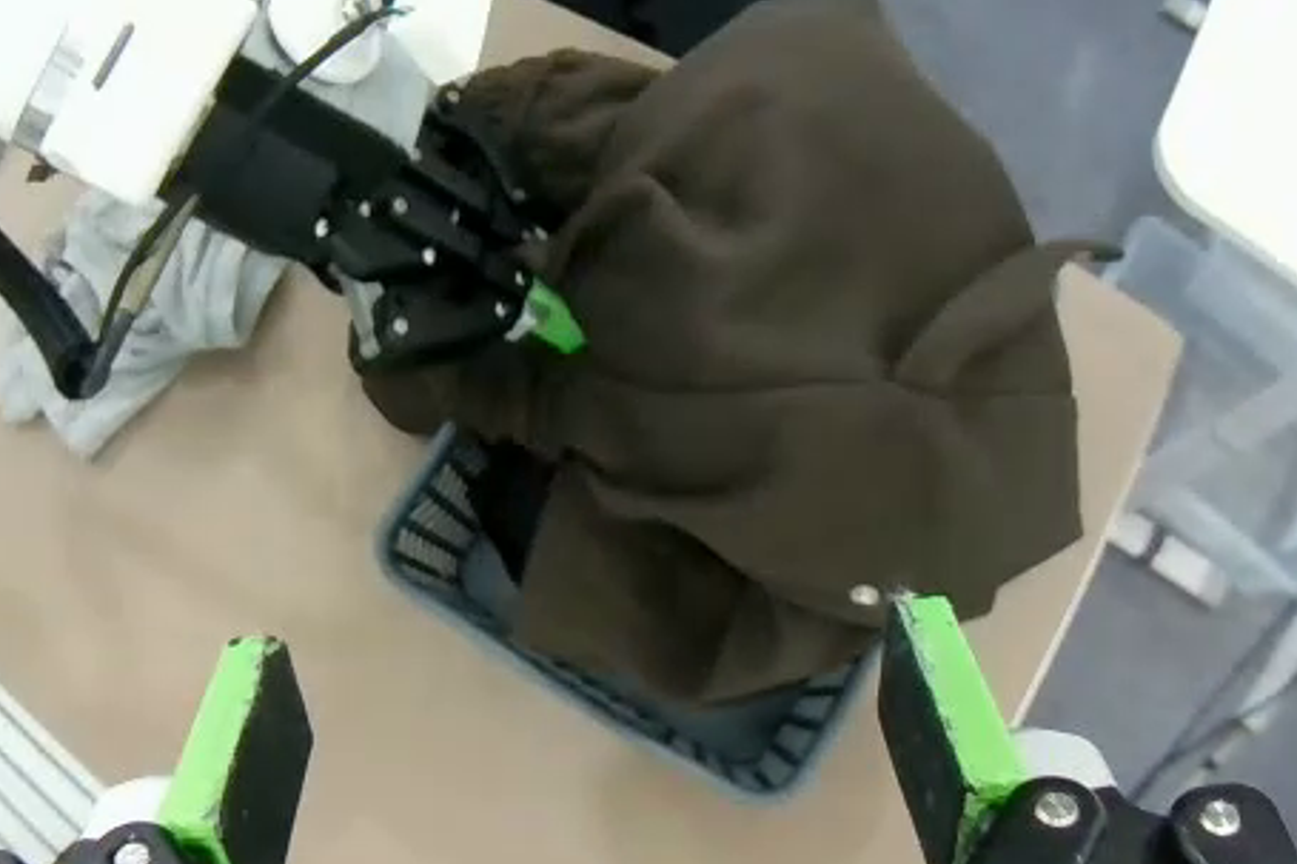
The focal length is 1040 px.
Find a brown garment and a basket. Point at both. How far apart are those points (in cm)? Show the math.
Brown garment: at (813, 403), depth: about 36.2 cm
Basket: at (431, 540), depth: about 50.6 cm
Gap across the image: about 17.9 cm
Depth gap = 50.6 - 36.2 = 14.4 cm
Straight-line distance = sqrt(gap across the image^2 + depth gap^2) = sqrt(17.9^2 + 14.4^2) = 23.0 cm
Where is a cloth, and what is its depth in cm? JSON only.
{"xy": [212, 295], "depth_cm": 61.0}
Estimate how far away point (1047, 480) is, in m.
0.407
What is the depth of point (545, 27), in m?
0.698
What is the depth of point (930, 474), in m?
0.379
